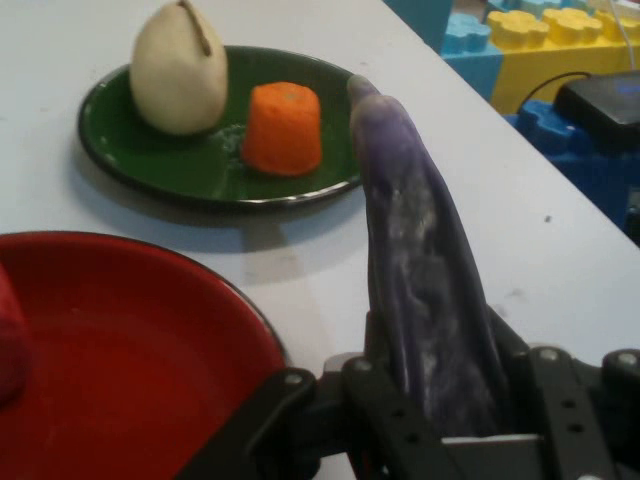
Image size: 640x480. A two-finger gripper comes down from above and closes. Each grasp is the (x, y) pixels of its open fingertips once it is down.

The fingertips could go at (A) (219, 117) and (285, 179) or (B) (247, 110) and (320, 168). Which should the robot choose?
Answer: B

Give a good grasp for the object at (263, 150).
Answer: [[229, 132], [332, 141]]

